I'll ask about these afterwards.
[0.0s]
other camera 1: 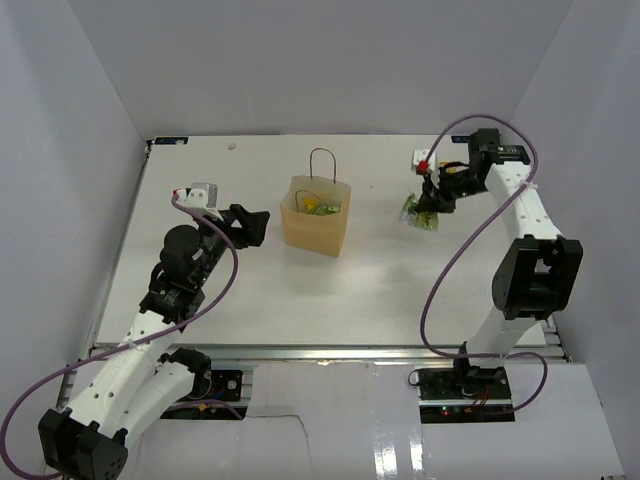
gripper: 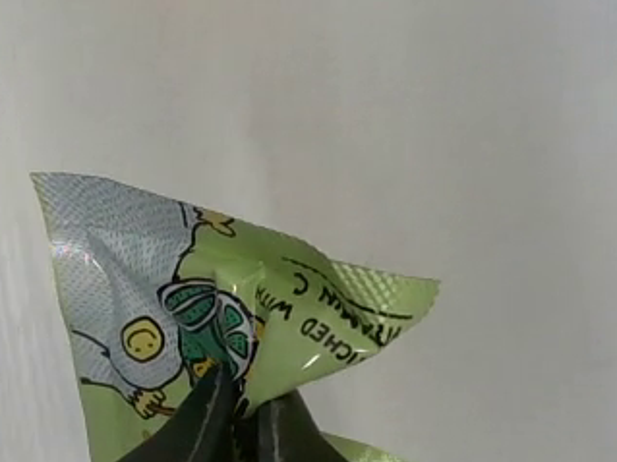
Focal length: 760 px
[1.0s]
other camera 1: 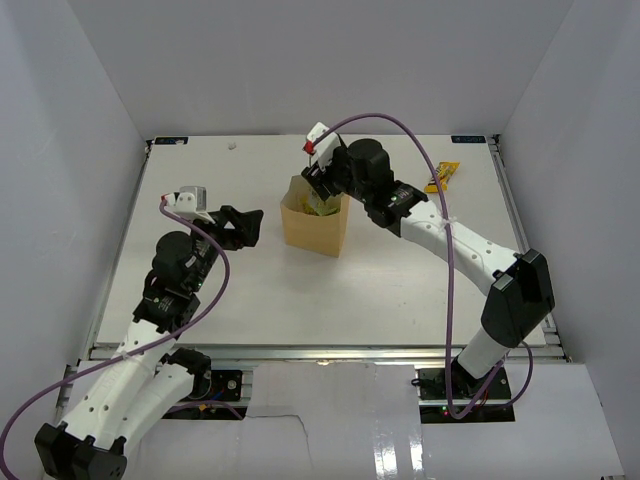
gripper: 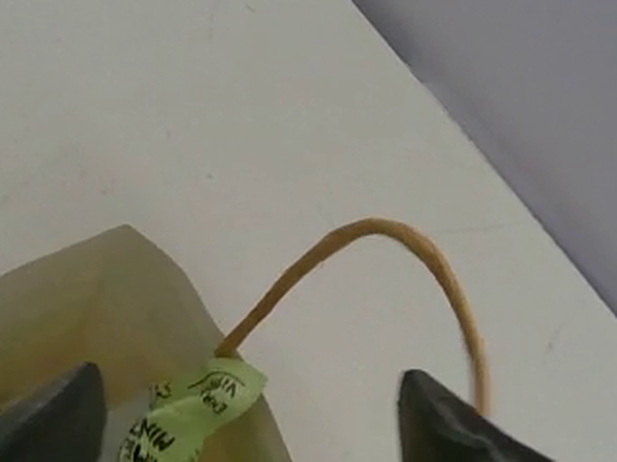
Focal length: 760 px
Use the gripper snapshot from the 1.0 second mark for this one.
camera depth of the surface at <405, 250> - 518 mm
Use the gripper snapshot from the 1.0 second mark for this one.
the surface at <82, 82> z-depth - 481 mm
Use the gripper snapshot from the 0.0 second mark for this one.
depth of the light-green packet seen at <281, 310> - 138 mm
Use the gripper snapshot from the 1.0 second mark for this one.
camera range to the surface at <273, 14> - 568 mm
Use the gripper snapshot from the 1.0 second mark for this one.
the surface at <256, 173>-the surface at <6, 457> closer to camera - the surface at <6, 457>
